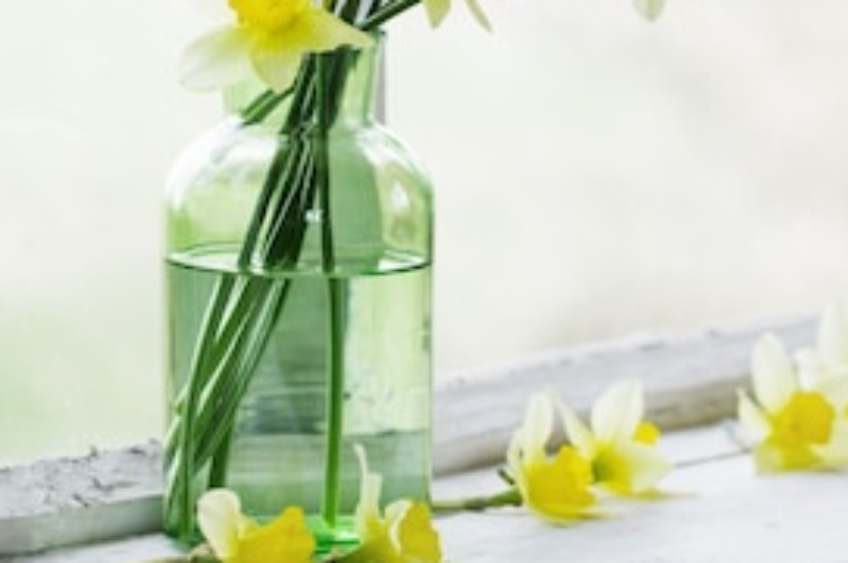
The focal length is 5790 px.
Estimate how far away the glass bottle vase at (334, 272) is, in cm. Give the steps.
Endpoints: (321, 55), (328, 543)
Actual size ≈ 17.4 cm
Apparent size = √((328 − 321)² + (543 − 55)²) = 488 px
Distance = focal length × actual size / apparent size = 5790 × 17.4 / 488 = 206.4 cm
